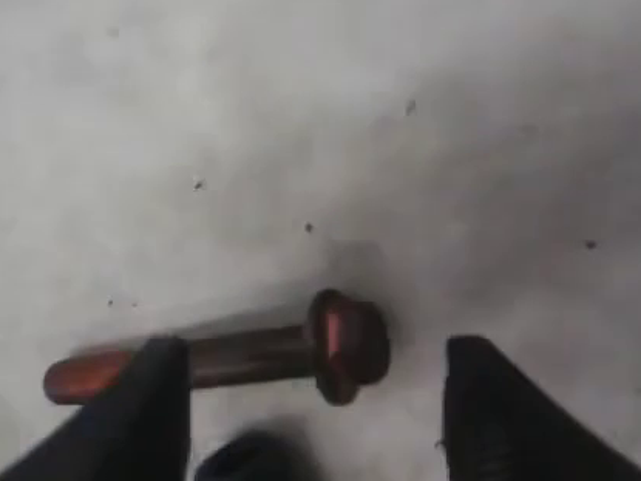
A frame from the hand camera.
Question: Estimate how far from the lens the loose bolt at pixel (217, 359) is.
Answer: About 15.0 cm

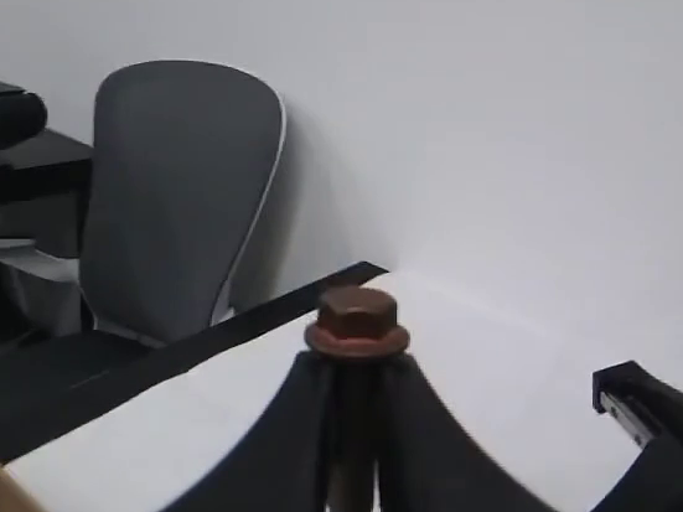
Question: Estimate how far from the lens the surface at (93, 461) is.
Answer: About 53.8 cm

